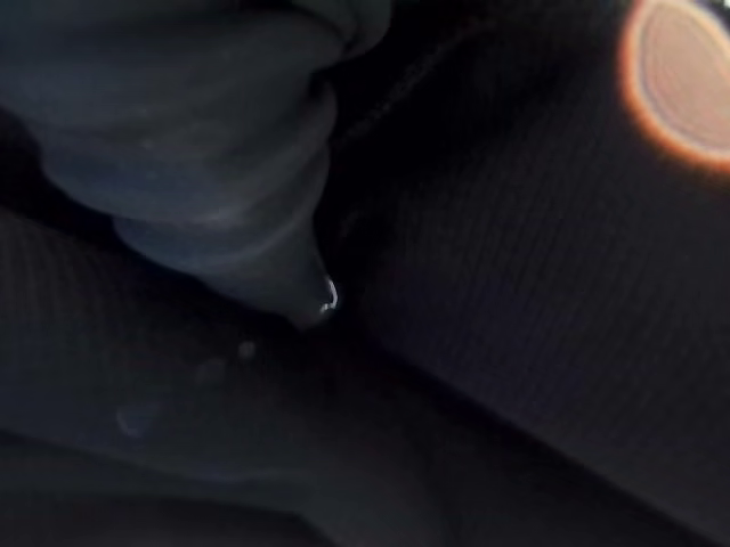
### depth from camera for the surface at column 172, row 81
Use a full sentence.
Seen from the camera, the surface at column 172, row 81 lies at a depth of 65 mm.

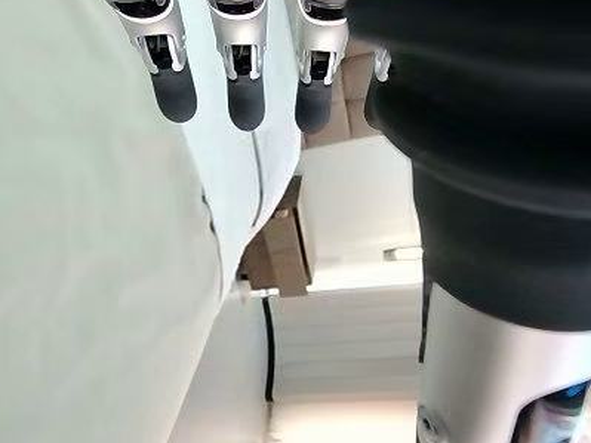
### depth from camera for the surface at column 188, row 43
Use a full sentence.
Seen from the camera, the surface at column 188, row 43 lies at a depth of 602 mm.

